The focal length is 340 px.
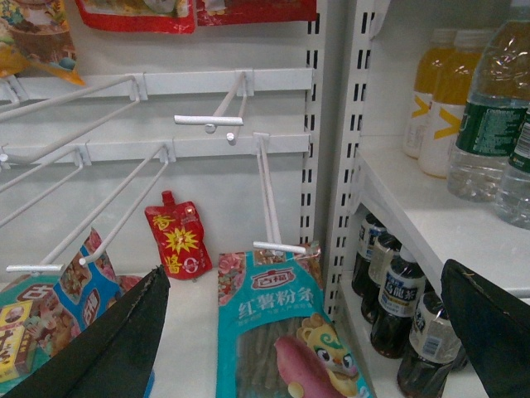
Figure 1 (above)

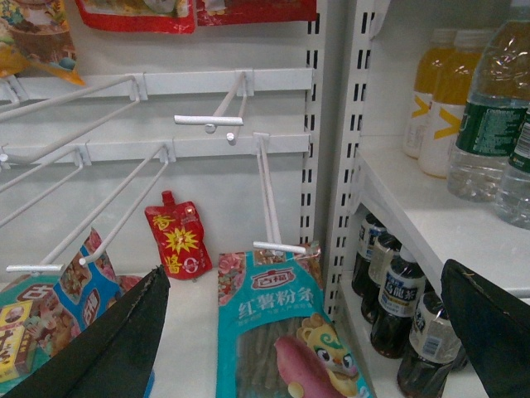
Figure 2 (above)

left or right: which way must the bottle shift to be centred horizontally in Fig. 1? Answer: left
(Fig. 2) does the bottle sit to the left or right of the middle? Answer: right
